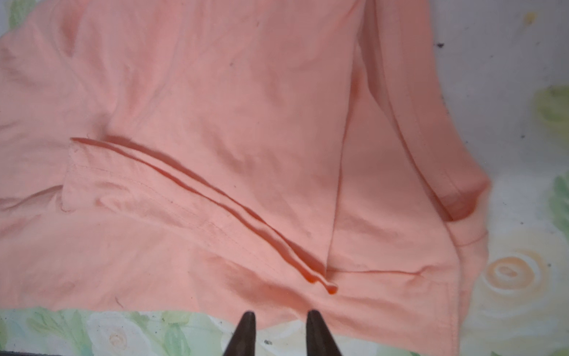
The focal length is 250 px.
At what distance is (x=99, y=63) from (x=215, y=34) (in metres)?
0.087

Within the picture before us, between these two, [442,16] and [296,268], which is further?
[296,268]

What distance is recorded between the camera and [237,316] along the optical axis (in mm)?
192

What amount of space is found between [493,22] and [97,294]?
0.351 m

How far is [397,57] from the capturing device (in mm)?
134

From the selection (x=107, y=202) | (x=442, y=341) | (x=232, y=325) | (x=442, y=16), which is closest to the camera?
(x=442, y=16)

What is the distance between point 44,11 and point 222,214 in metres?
0.186

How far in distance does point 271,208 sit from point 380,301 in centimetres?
9.2

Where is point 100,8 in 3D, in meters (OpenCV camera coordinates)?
(-0.117, -0.101, 0.157)

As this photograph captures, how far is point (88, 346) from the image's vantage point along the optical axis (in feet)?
0.895

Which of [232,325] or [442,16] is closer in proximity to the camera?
[442,16]

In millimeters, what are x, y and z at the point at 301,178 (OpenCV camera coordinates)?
(10, 1, 154)

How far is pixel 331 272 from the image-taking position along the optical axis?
164mm

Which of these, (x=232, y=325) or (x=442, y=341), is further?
(x=232, y=325)

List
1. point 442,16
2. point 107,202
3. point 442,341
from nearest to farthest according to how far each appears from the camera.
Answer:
point 442,16 < point 442,341 < point 107,202

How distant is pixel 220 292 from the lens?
190mm

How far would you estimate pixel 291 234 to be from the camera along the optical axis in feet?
0.524

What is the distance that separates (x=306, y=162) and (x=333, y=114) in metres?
0.030

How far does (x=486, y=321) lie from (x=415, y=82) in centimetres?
14.5

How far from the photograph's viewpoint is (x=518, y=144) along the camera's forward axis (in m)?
0.129

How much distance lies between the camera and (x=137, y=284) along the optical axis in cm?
21.9

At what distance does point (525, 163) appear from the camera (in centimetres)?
13.0

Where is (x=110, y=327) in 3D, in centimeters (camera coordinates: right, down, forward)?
(-18.4, 14.8, 25.3)
